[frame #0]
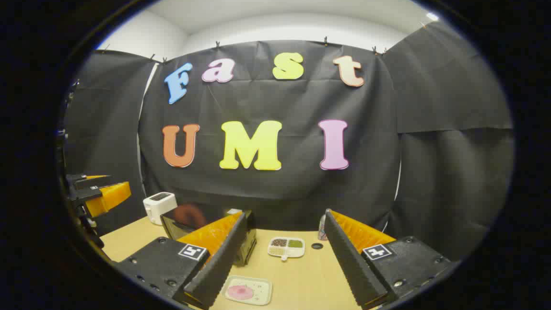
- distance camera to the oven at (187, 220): 461 mm
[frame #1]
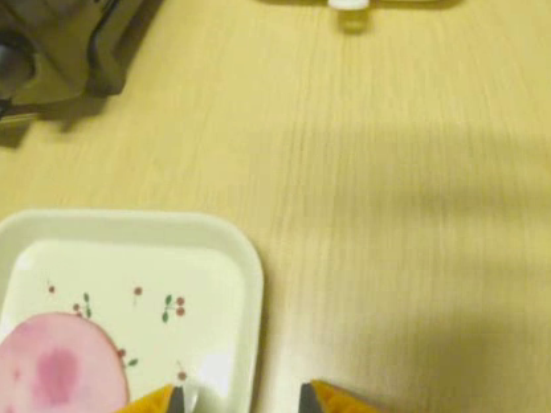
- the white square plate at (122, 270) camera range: 175 mm
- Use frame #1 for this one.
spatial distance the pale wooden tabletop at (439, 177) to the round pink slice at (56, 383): 192 mm
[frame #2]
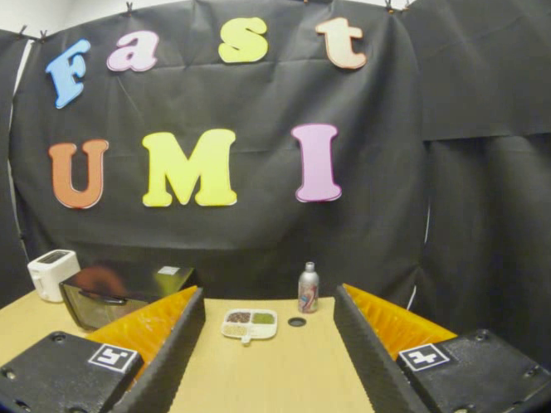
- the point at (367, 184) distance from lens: 917 mm
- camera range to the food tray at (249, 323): 700 mm
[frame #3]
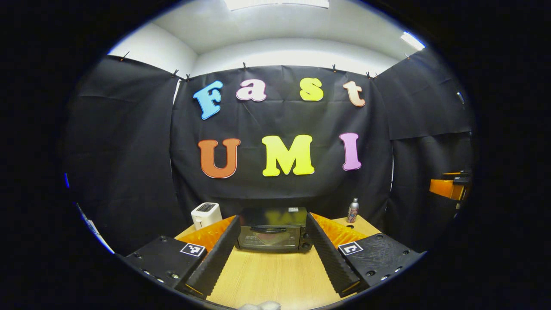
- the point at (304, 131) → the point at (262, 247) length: 787 mm
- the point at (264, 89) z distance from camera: 877 mm
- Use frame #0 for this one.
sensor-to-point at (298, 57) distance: 819 mm
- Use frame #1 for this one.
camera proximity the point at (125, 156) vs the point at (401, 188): The point at (401, 188)
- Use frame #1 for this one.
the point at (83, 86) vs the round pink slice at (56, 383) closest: The round pink slice at (56, 383)
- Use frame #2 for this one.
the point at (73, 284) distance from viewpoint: 521 mm
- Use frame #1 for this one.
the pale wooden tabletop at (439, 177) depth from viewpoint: 168 mm
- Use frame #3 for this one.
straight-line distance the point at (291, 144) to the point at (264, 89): 494 mm
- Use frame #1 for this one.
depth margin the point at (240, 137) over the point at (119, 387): 50 mm
